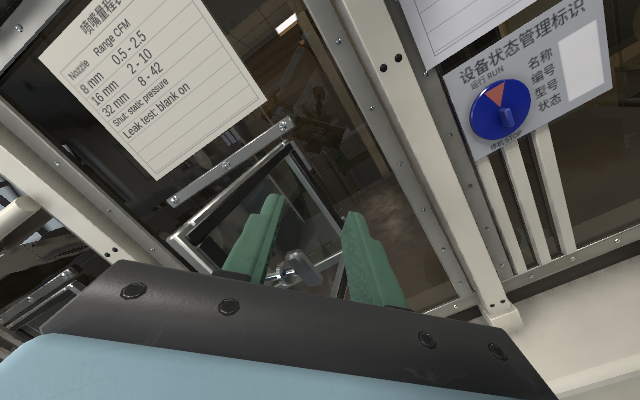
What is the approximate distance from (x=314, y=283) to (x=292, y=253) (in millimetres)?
32

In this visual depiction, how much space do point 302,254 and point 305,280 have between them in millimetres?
25

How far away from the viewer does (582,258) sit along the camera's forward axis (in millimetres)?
350

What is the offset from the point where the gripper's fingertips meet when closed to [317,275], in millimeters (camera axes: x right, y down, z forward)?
(2, 50, 36)

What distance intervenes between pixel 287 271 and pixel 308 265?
0.023 m

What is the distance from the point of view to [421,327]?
64 millimetres

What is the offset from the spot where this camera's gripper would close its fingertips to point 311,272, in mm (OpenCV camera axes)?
(-3, 47, 34)

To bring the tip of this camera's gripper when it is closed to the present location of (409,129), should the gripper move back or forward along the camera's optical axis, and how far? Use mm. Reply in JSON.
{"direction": "forward", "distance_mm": 103}

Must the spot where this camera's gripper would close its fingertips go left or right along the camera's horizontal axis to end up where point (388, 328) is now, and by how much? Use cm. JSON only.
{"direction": "right", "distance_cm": 2.2}

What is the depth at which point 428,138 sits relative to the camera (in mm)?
259

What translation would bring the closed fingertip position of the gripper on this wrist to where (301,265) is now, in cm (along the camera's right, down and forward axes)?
(-1.0, 4.0, 3.0)

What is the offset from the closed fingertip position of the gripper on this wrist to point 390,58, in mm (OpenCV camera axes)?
(73, -149, 76)

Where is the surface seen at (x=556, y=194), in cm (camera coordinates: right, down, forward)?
(30.9, -0.7, 30.6)

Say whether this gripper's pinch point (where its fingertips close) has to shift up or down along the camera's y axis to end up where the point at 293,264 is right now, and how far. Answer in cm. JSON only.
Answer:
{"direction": "down", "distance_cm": 4.0}

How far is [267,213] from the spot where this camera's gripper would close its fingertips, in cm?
4.0

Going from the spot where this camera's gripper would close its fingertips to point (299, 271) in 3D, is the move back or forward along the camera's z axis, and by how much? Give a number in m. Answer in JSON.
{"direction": "forward", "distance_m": 0.035}

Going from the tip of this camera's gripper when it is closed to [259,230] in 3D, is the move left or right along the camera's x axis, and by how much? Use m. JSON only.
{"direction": "left", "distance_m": 0.023}

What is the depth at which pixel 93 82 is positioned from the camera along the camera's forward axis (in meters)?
0.253

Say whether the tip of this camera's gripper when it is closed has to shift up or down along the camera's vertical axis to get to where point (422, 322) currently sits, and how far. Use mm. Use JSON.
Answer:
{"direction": "down", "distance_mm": 23}

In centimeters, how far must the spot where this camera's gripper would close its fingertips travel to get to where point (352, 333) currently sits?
9.9
